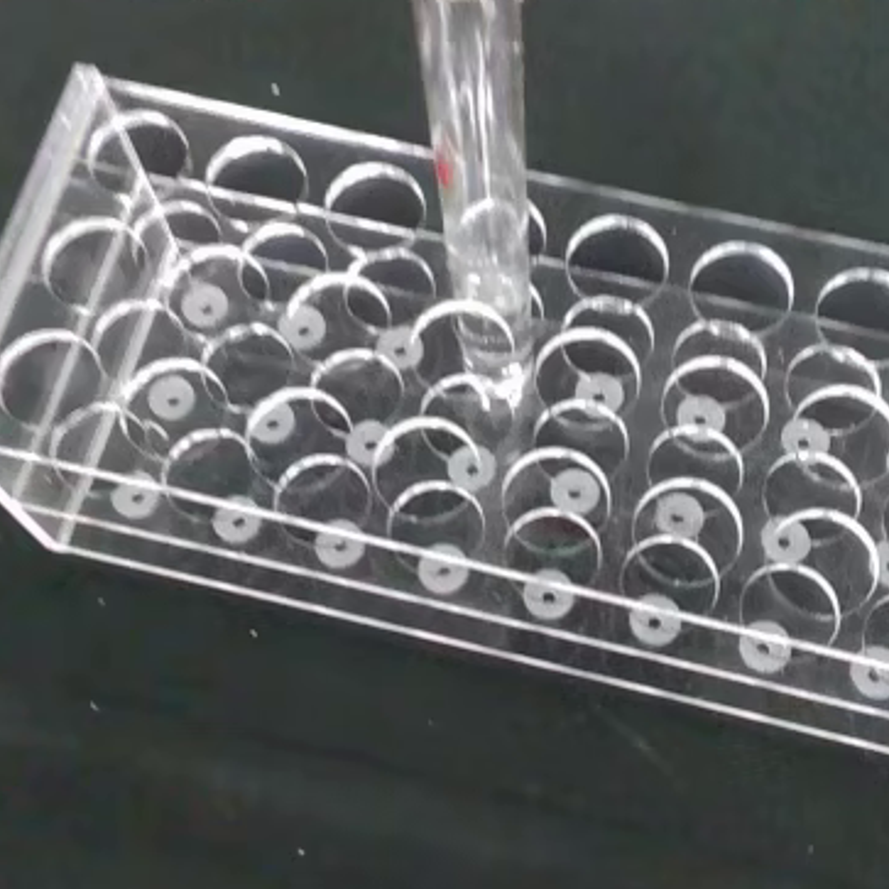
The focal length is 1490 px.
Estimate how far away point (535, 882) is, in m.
0.31
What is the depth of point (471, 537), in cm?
33.3
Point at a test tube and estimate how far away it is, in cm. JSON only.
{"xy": [471, 140], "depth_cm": 23.9}
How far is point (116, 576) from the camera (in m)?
0.33
